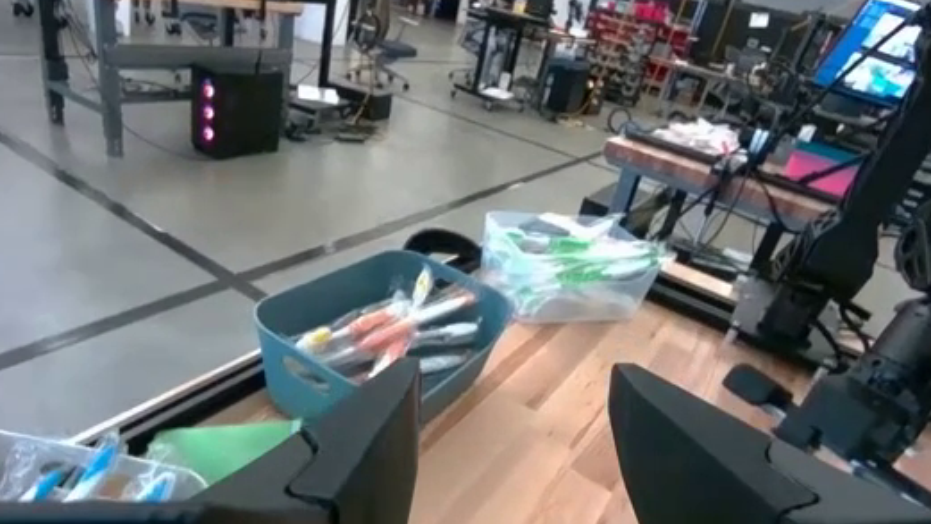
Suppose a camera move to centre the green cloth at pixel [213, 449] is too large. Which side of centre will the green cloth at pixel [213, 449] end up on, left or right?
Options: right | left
right

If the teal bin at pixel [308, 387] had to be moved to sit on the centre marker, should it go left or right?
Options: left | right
right

